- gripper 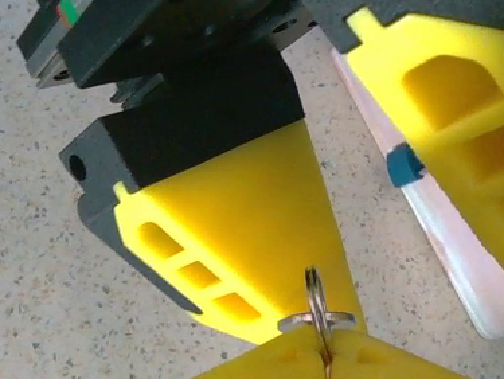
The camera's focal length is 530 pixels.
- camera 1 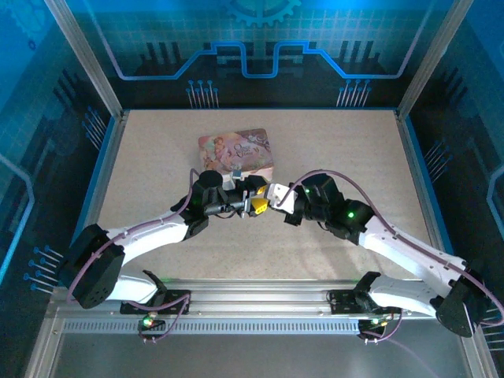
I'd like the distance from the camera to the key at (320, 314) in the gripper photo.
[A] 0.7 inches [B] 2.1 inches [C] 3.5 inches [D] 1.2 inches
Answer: [C] 3.5 inches
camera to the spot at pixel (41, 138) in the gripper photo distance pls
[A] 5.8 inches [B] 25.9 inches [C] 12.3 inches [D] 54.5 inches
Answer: [C] 12.3 inches
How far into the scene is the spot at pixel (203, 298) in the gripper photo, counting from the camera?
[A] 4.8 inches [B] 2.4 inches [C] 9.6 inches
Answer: [A] 4.8 inches
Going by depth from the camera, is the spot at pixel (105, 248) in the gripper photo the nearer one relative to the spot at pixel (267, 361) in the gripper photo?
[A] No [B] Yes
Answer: [A] No
